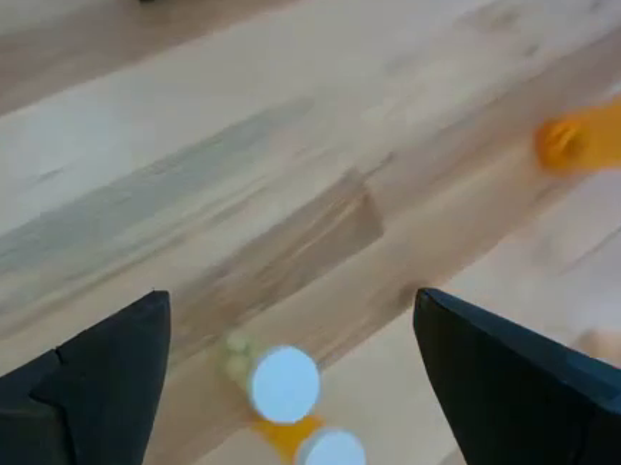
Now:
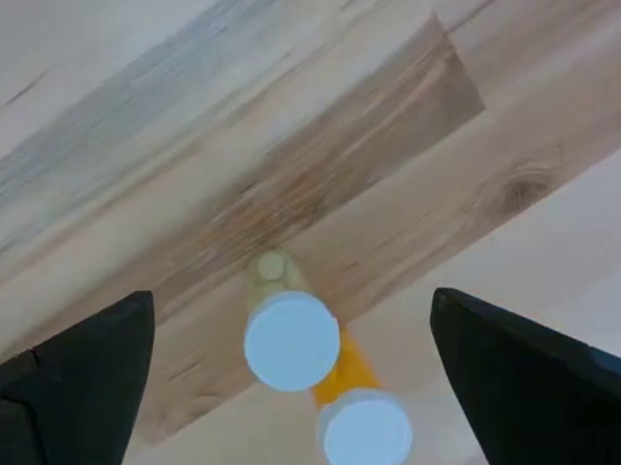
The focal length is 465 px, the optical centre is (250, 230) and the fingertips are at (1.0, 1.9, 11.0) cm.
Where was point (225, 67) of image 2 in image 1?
[210, 182]
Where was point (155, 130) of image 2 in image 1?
[151, 222]
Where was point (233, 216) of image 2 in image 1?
[209, 297]
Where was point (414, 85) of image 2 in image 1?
[341, 210]
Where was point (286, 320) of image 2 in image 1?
[283, 365]
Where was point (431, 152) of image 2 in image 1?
[353, 259]
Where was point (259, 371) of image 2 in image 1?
[262, 407]
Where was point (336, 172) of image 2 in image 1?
[289, 268]
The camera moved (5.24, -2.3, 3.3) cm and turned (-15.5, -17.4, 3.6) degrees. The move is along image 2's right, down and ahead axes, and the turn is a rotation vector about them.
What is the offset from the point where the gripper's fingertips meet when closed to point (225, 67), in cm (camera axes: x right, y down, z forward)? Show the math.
In image 1: (210, 182)
Lens distortion: small
Corrected for the turn = (210, 182) rotated by (15.5, 17.4, -3.6) degrees = (348, 43)
Disparity in x = 348 - 225 = 123 px
Pixels from centre = 348 - 250 = 98 px
Depth = (focal length · move right - pixels from centre · move ahead) / disparity = (465 · 5.24 - 98 · 3.3) / 123 = (2436.6 - 323.4) / 123 = 2113.2 / 123 = 17.2 cm
Right of the camera = (x - centre x) · depth / focal length = (225 - 250) · 17.2 / 465 = -0.9 cm
Down from the camera = (y - centre y) · depth / focal length = (67 - 230) · 17.2 / 465 = -6.0 cm
Offset = (right, down, depth) - fingertips = (-0.9, -6.0, 17.2) - (1.0, 1.9, 11.0) = (-1.9, -7.9, 6.2) cm
Between the fingers? no
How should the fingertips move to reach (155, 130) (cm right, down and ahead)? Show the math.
In image 1: (151, 222)
Lens distortion: small
Corrected for the turn = (151, 222) rotated by (15.5, 17.4, -3.6) degrees = (289, 95)
Disparity in x = 289 - 155 = 134 px
Pixels from centre = 289 - 250 = 39 px
Depth = (focal length · move right - pixels from centre · move ahead) / disparity = (465 · 5.24 - 39 · 3.3) / 134 = (2436.6 - 128.7) / 134 = 2307.9 / 134 = 17.2 cm
Right of the camera = (x - centre x) · depth / focal length = (155 - 250) · 17.2 / 465 = -3.5 cm
Down from the camera = (y - centre y) · depth / focal length = (130 - 230) · 17.2 / 465 = -3.7 cm
Offset = (right, down, depth) - fingertips = (-3.5, -3.7, 17.2) - (1.0, 1.9, 11.0) = (-4.5, -5.6, 6.2) cm
Between the fingers? no
